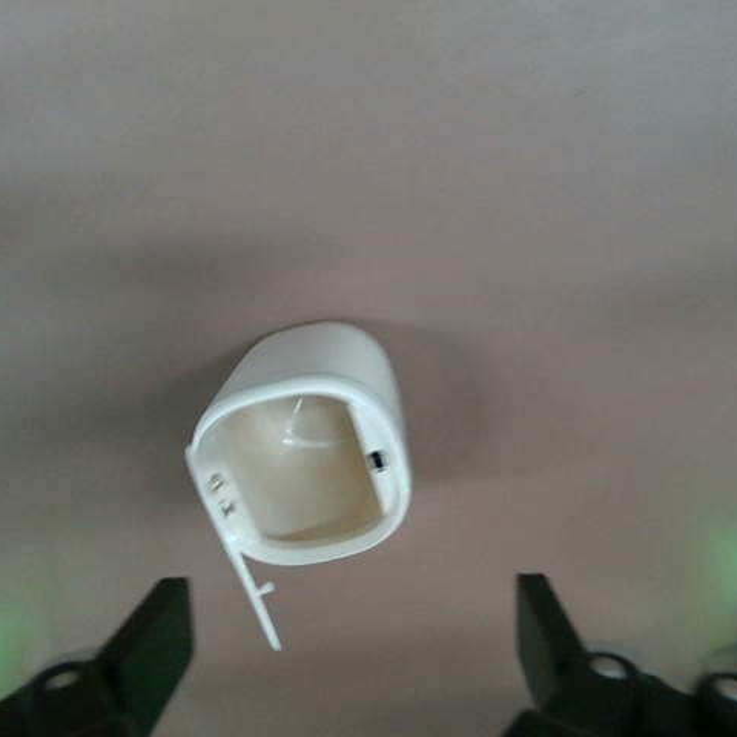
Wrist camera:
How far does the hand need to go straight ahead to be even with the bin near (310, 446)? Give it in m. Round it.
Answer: around 0.31 m
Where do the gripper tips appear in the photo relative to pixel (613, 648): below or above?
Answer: above
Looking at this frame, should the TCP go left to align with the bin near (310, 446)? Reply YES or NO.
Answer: YES
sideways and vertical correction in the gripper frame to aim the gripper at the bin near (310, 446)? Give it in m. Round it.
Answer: 0.06 m to the left, 0.05 m down
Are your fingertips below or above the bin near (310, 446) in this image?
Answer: below
